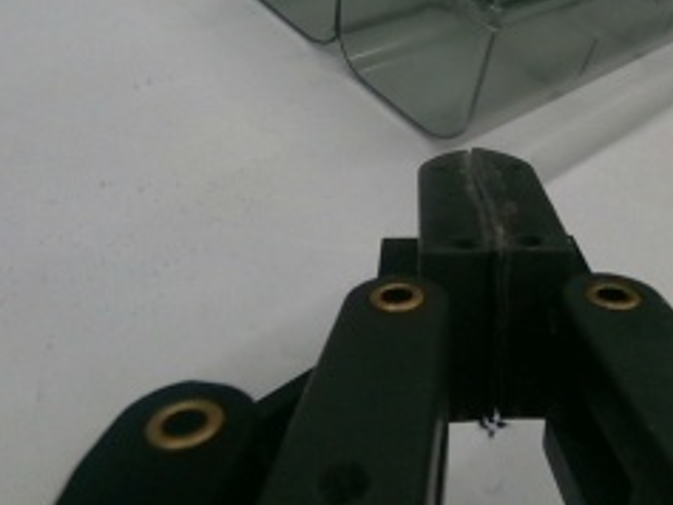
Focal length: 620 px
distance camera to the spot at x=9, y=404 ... 13.0 centimetres.
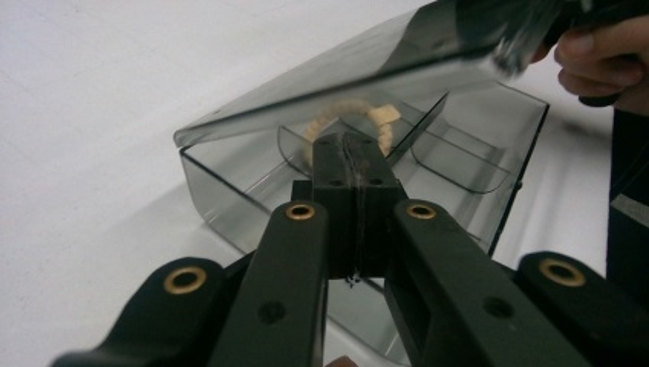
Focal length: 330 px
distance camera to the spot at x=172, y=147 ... 19.9 centimetres.
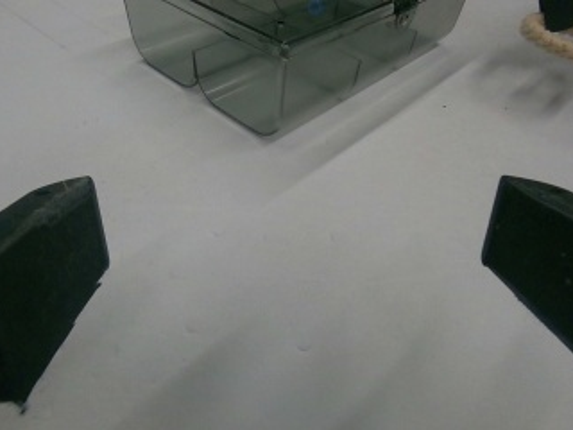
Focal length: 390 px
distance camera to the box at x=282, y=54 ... 16.3 centimetres.
